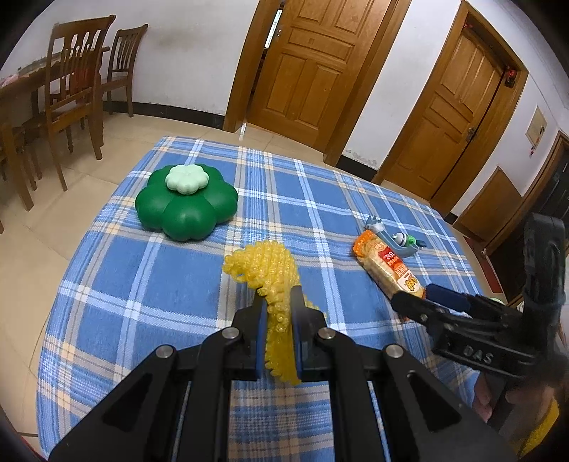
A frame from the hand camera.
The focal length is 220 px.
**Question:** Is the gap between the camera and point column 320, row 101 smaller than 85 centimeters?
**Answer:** no

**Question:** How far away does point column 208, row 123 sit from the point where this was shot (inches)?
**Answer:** 62.9 inches

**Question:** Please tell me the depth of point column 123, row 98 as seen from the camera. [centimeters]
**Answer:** 138.2 centimeters

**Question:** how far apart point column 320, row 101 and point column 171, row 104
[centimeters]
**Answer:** 128.9 centimeters

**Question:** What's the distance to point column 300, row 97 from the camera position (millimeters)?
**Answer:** 1598 millimeters

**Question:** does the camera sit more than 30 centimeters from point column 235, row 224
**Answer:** no

